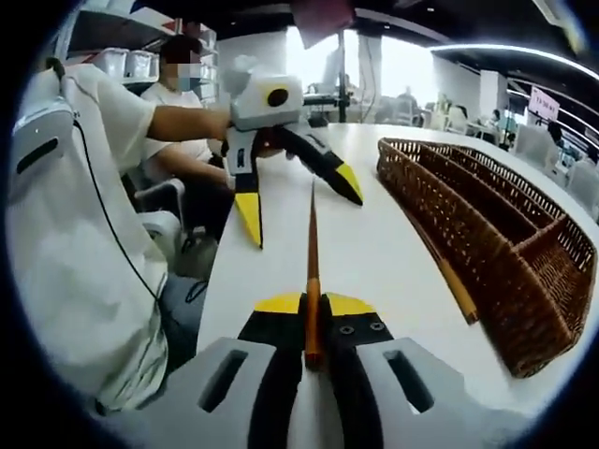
Straight-line distance, the spot at pixel [336, 183] to the chopstick at [312, 271]?
Just about 4.7 inches.

How far is the spot at pixel [401, 73] away from the spot at pixel [330, 203]?
About 169.7 inches, straight-line.

is the chopstick at [312, 271] behind the spot at pixel [336, 183] depth-wise
(Y/N)
N

Between the spot at pixel [427, 266] and the spot at pixel [272, 104], which is further from where the shot was taken?
The spot at pixel [272, 104] is further away.

If you measured from the camera, would the spot at pixel [330, 203] or the spot at pixel [358, 82] be closer?
The spot at pixel [330, 203] is closer.

What's the camera depth reading for the spot at pixel [401, 73]?
Estimated at 118.5 inches.

Is it more than 300 inches from the camera to the spot at pixel [398, 102]? (Y/N)
N

